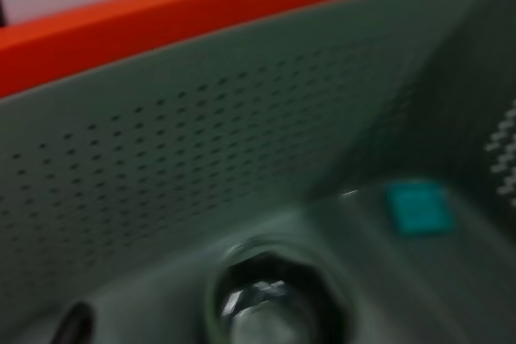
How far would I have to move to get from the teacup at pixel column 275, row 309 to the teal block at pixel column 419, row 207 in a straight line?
I get 4.7 inches.

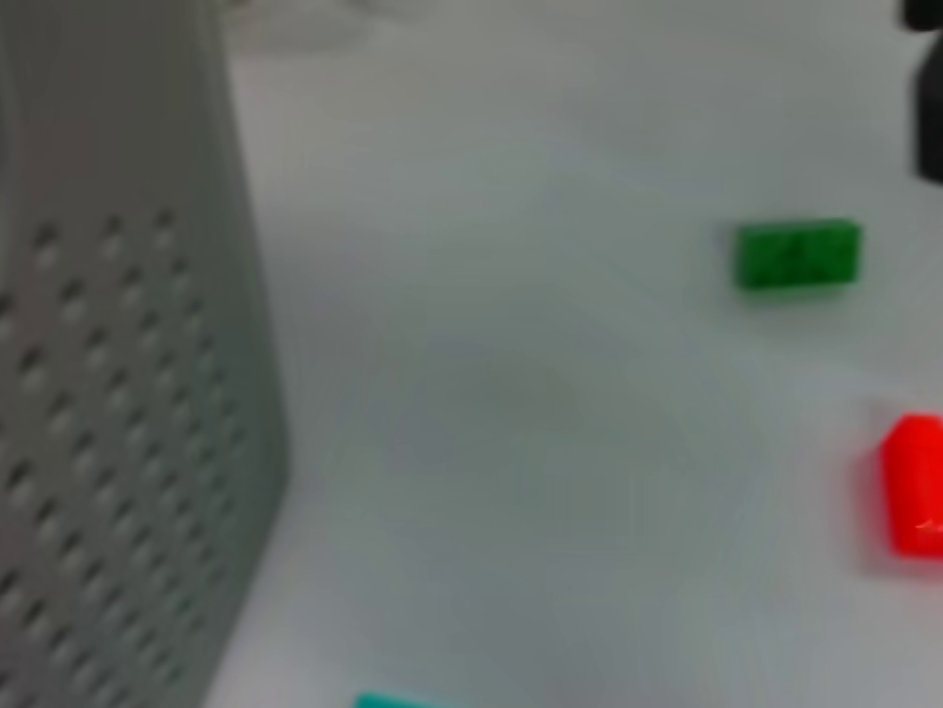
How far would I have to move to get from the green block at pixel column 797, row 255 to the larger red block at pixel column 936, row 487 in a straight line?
I get 3.0 inches.

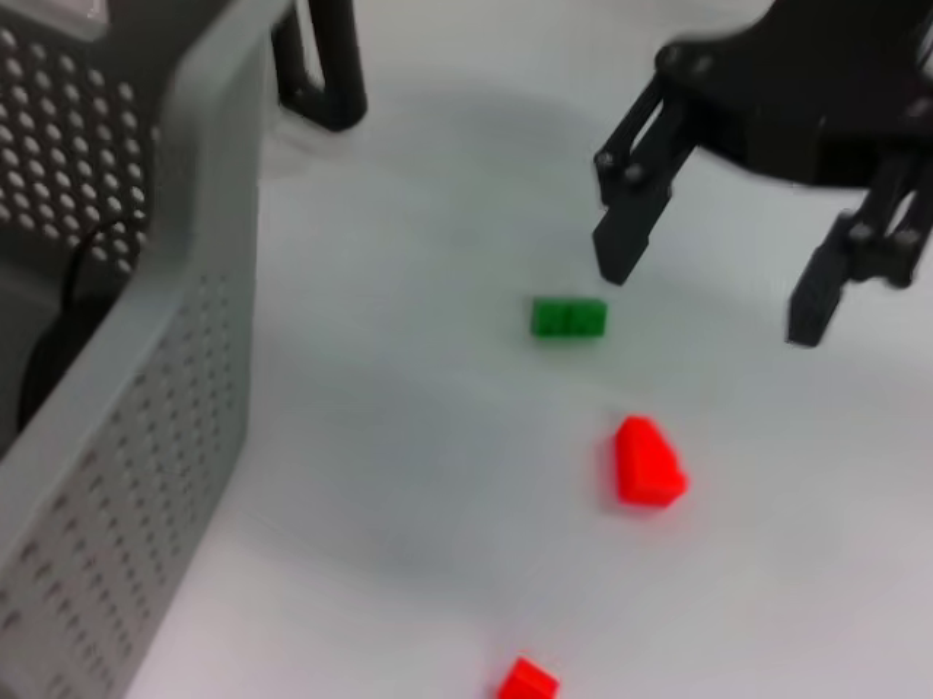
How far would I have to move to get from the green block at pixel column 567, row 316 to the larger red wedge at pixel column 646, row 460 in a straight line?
I get 3.0 inches.

